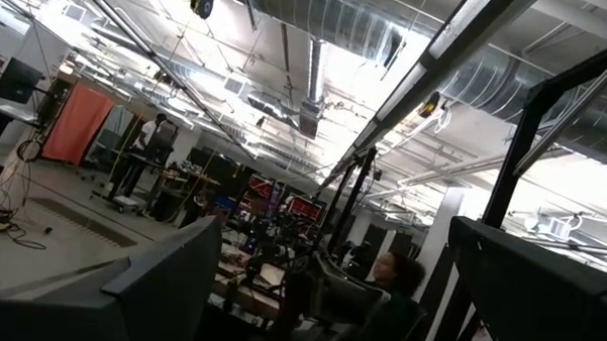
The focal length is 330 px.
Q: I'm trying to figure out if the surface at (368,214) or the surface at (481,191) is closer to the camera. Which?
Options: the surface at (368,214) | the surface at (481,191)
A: the surface at (481,191)
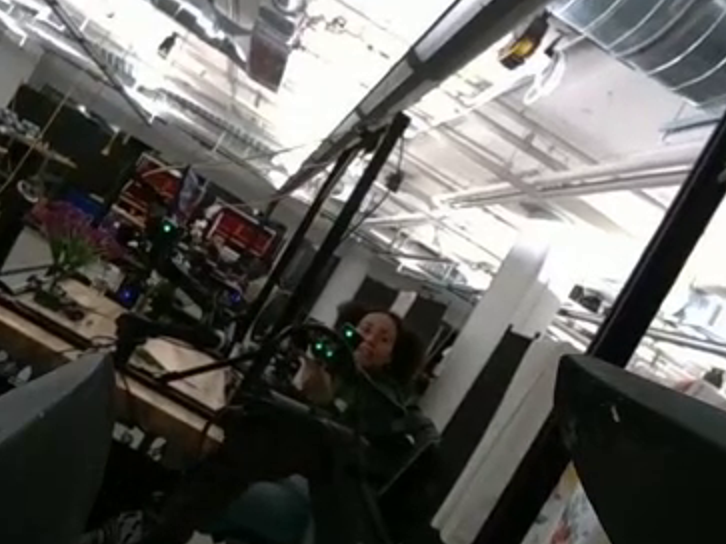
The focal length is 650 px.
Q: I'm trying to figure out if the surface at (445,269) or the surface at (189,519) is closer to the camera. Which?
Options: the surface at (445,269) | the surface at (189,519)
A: the surface at (189,519)
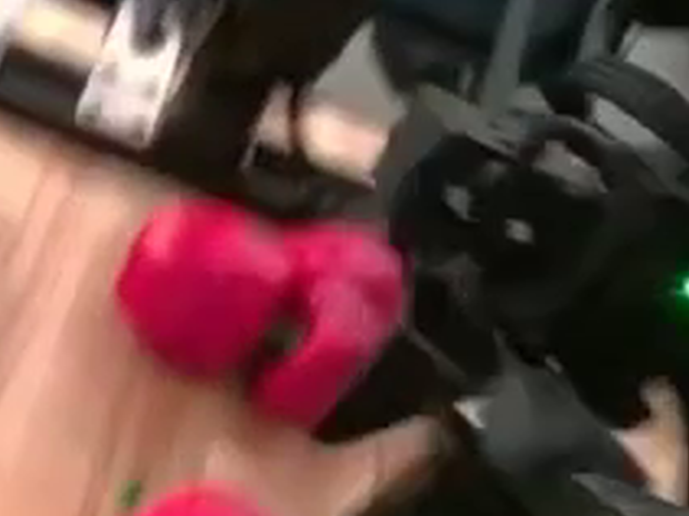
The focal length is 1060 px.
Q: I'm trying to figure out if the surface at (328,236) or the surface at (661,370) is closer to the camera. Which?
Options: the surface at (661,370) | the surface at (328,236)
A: the surface at (661,370)
